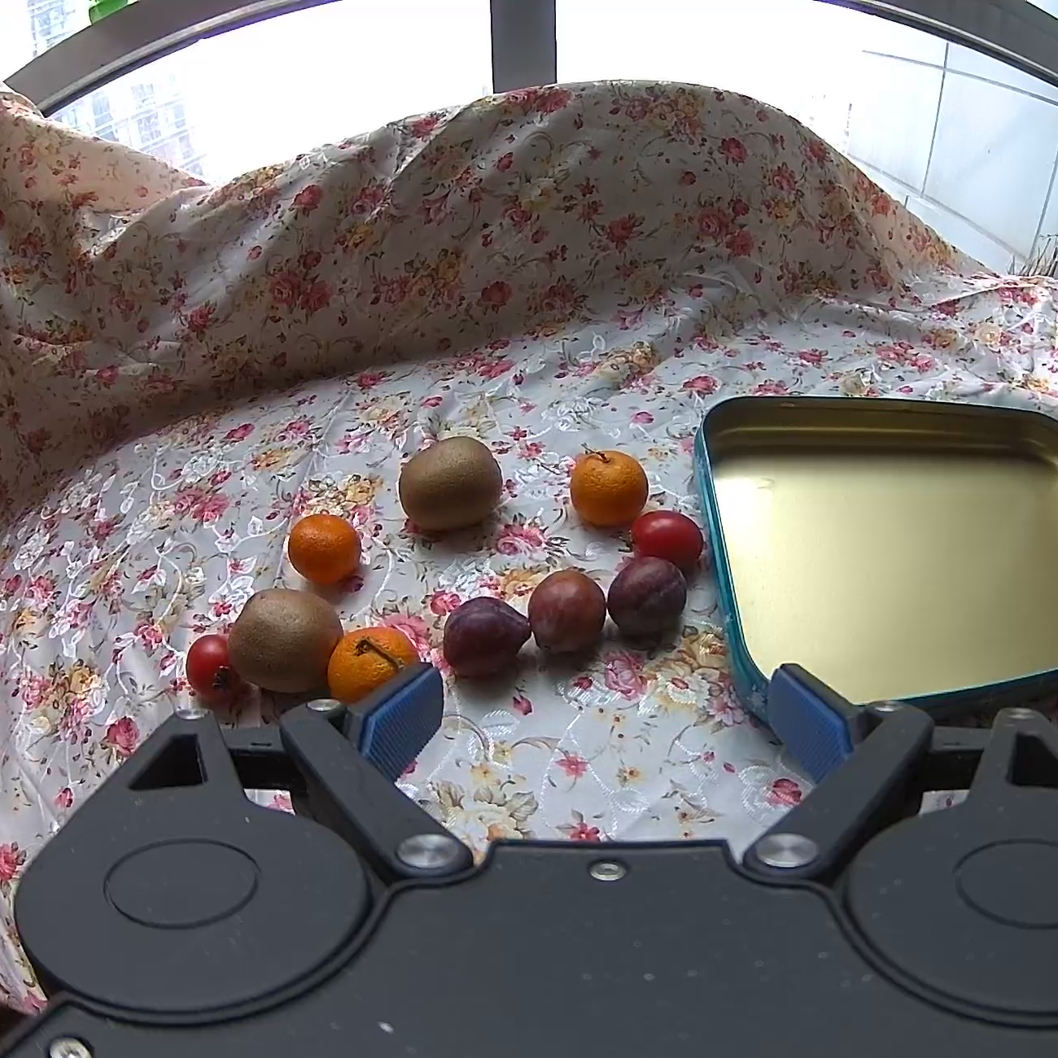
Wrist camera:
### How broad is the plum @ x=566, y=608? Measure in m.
It measures about 0.035 m.

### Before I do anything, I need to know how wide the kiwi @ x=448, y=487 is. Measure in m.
I'd estimate 0.057 m.

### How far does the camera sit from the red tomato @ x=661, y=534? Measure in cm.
That's 30.3 cm.

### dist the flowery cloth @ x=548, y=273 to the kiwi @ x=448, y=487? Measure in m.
Around 0.250 m, point to point.

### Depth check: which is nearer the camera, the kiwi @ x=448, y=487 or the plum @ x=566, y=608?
The plum, I think.

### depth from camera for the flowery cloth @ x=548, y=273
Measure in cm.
47.3 cm from the camera.

